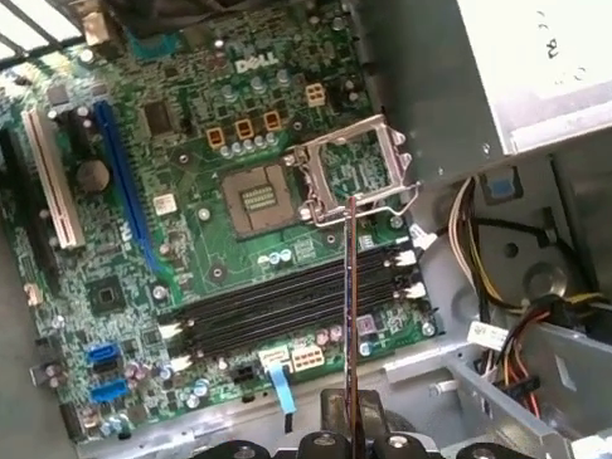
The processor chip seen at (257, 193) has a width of 3.9 cm.
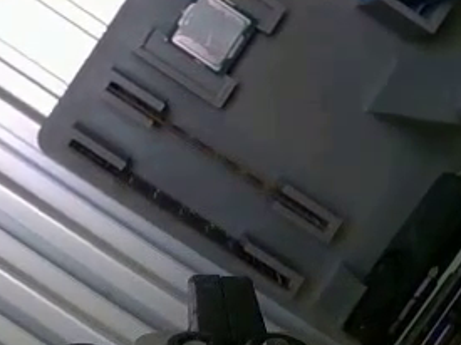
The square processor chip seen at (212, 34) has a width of 3.6 cm.
